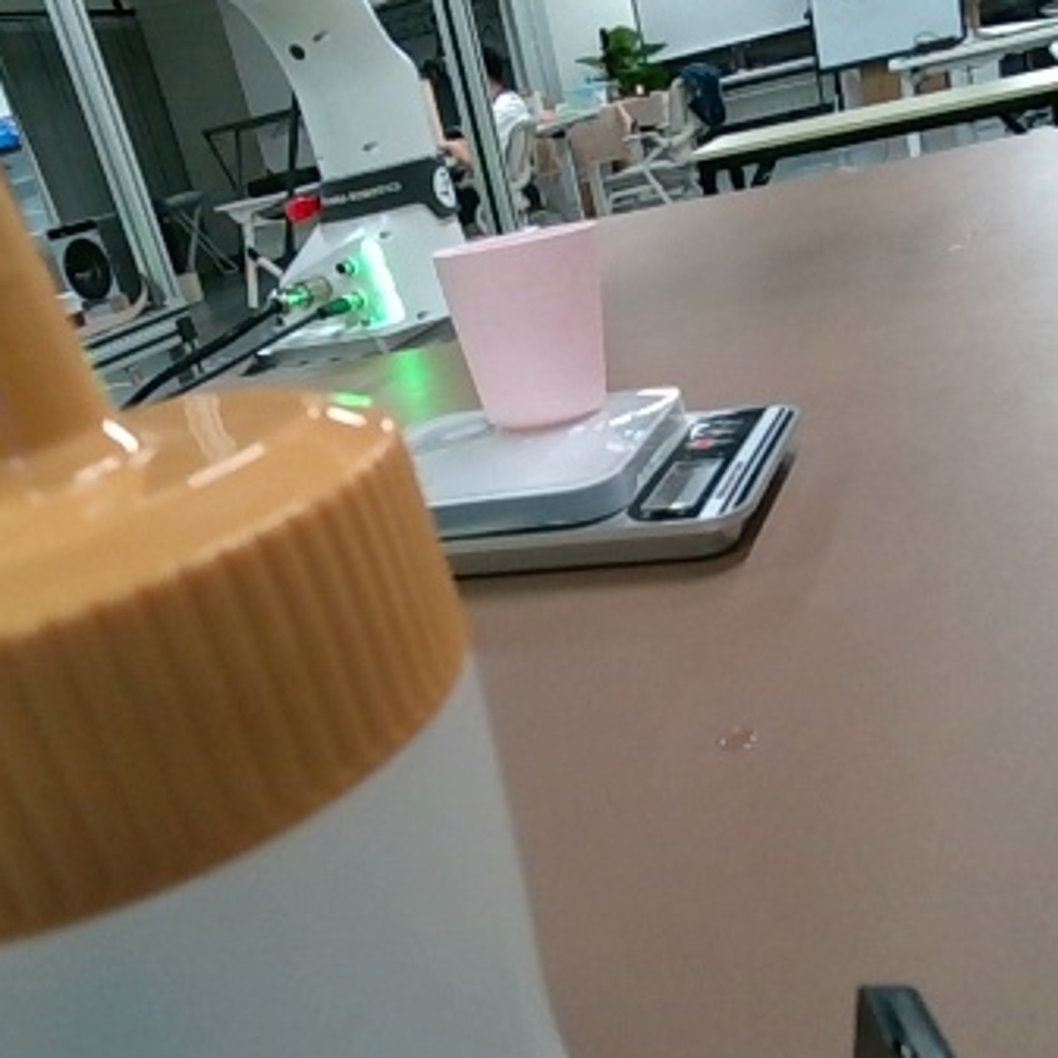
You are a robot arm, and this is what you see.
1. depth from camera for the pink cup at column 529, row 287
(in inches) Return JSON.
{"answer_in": 21.1}
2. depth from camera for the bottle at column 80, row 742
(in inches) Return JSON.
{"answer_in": 2.6}
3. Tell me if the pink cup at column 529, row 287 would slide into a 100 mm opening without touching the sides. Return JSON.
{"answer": true}
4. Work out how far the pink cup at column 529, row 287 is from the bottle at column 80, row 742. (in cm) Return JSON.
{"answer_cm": 48.8}
